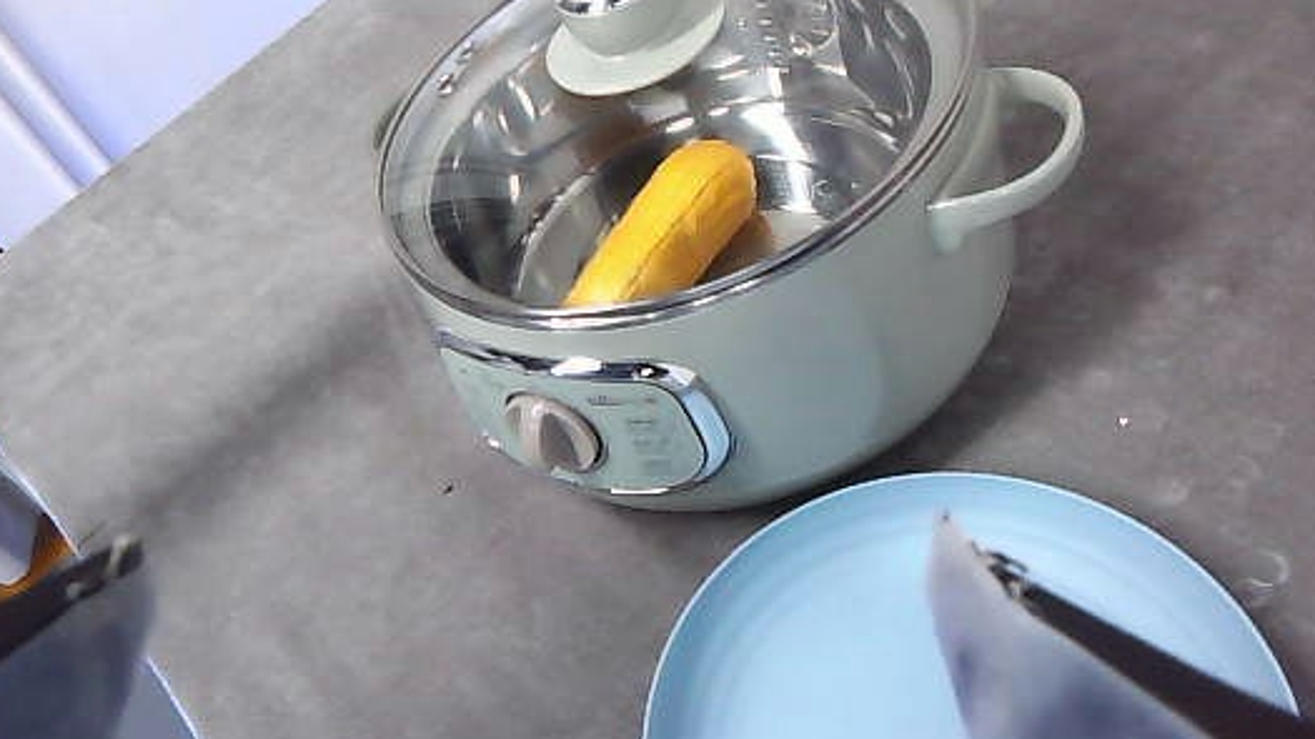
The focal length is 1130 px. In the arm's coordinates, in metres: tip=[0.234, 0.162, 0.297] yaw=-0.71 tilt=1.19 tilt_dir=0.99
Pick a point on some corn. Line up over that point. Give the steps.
Corn: at (665, 221)
Going straight down, the gripper lands: below the picture
Offset right in the picture ≈ -0.008 m
Offset up in the picture ≈ 0.301 m
Picture right, in the arm's axes = (cos(yaw), sin(yaw)) = (cos(-0.71), sin(-0.71)) = (0.758, -0.652)
Picture up, in the arm's axes = (-sin(yaw), cos(yaw)) = (0.652, 0.758)
Move = offset right × picture right + offset up × picture up = -0.008 × (0.758, -0.652) + 0.301 × (0.652, 0.758) = (0.190, 0.233) m
Goal = tip + move = (0.234, 0.162) + (0.190, 0.233) = (0.424, 0.395) m
Length of the move = √(0.190² + 0.233²) = 0.301 m
Lined up before the move (within 0.02 m)? 0.301 ≥ 0.02, so no
